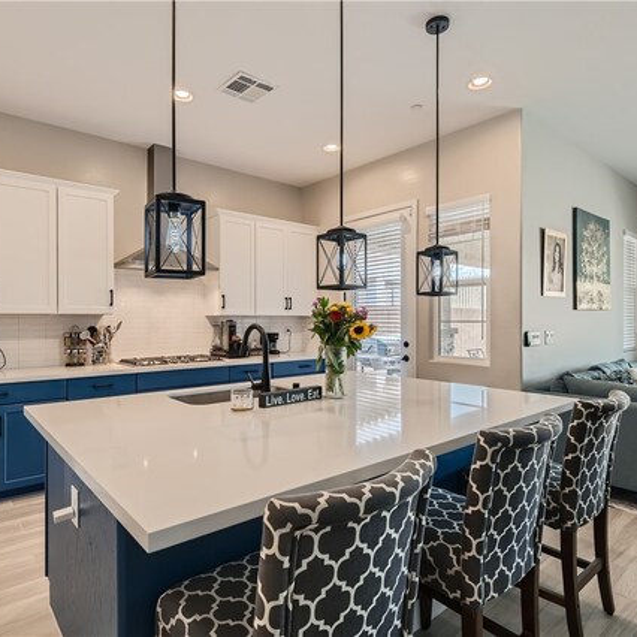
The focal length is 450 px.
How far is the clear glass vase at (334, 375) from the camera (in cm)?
229.3
